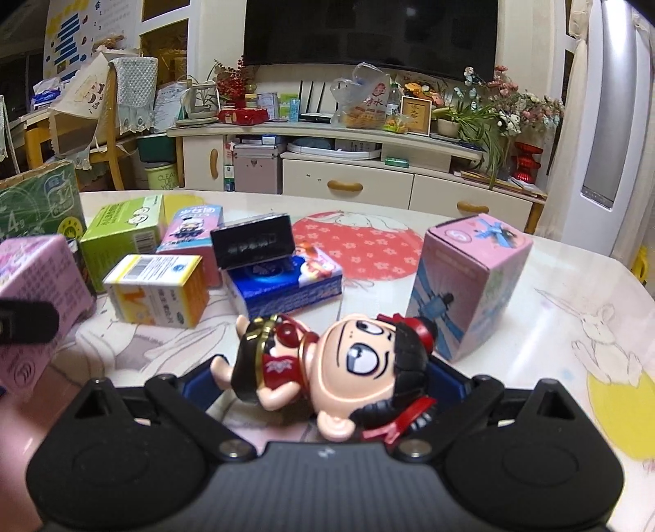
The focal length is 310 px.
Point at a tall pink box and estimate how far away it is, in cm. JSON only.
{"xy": [471, 282], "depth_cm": 13.2}
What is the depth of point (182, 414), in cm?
6.7
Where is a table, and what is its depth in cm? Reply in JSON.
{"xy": [553, 287], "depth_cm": 22.9}
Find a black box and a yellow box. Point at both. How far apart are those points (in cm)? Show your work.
Black box: at (256, 240), depth: about 16.2 cm
Yellow box: at (158, 289), depth: about 15.3 cm
Offset in the image plane: about 6.2 cm
Depth offset = 16.2 - 15.3 = 0.9 cm
Straight-line distance = sqrt(offset in the image plane^2 + depth offset^2) = sqrt(6.2^2 + 0.9^2) = 6.3 cm
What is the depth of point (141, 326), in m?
0.171
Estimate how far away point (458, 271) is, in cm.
13.6
